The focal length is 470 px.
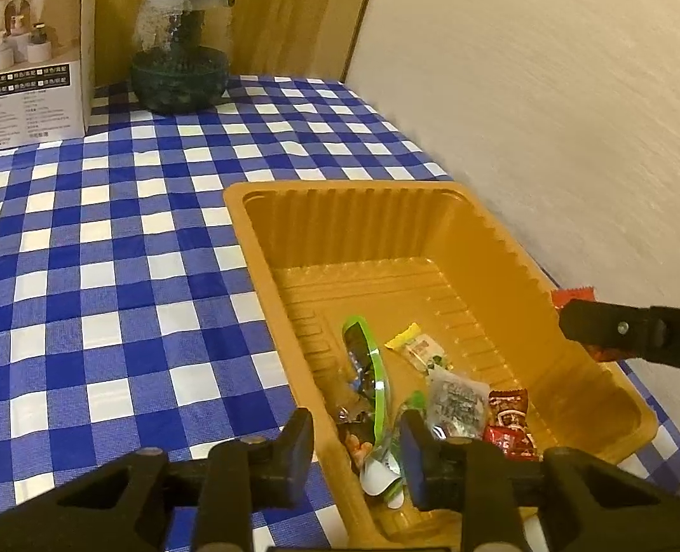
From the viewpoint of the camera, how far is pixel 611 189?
37.6 centimetres

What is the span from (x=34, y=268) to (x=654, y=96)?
52.3 centimetres

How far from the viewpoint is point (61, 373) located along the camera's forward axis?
0.258 m

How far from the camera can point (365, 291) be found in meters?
0.373

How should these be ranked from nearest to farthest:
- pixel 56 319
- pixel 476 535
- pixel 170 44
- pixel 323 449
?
pixel 476 535
pixel 323 449
pixel 56 319
pixel 170 44

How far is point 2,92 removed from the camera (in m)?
0.378

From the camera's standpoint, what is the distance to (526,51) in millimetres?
429

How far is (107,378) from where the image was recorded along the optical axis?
26.4cm

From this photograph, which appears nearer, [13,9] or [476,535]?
[476,535]

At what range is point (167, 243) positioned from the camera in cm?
36.5

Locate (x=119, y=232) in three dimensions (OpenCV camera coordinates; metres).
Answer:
(-0.183, -0.038, 0.364)

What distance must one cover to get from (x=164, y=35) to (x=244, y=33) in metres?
0.180

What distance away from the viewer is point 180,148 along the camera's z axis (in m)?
0.474

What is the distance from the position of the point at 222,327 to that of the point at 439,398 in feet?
0.497

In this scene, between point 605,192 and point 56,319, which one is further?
point 605,192

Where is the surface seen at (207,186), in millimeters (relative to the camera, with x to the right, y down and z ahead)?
(-126, -86, 435)

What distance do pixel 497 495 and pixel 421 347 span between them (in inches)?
9.87
